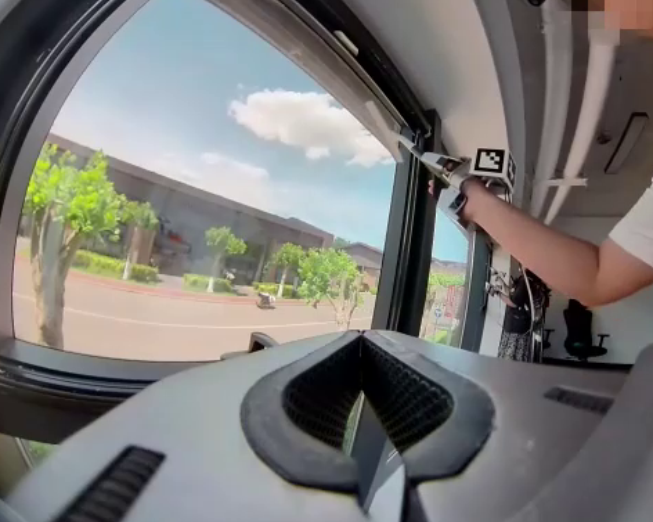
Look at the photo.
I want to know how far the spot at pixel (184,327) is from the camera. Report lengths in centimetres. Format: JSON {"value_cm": 32}
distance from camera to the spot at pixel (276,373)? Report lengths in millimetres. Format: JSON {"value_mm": 76}
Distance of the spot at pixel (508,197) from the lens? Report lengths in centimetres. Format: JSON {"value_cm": 29}
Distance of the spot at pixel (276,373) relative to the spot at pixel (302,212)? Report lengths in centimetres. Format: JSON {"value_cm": 40}
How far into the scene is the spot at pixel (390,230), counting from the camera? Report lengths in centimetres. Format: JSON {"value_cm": 64}
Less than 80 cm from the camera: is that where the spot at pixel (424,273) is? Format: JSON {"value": true}
